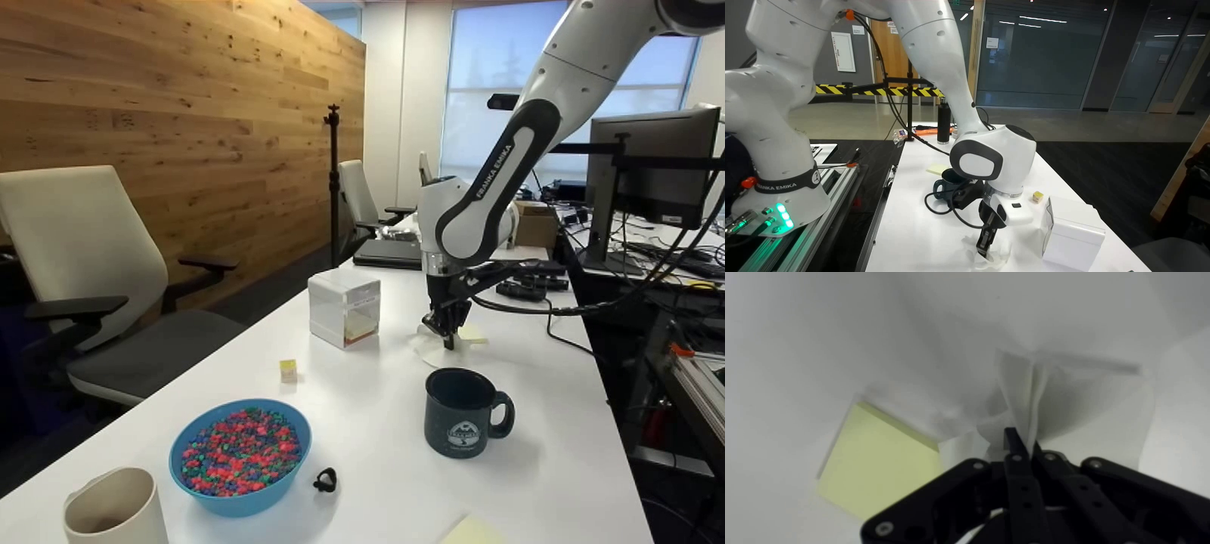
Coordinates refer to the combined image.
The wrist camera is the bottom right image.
how far is it the surface at (864, 466) to the yellow notepad at (880, 465)
[millimeters] Answer: 12
Camera distance of the yellow notepad at (880, 465)? [millimeters] Answer: 193
From where this photo was taken, how far away is the surface at (864, 466)? [millimeters] Answer: 195
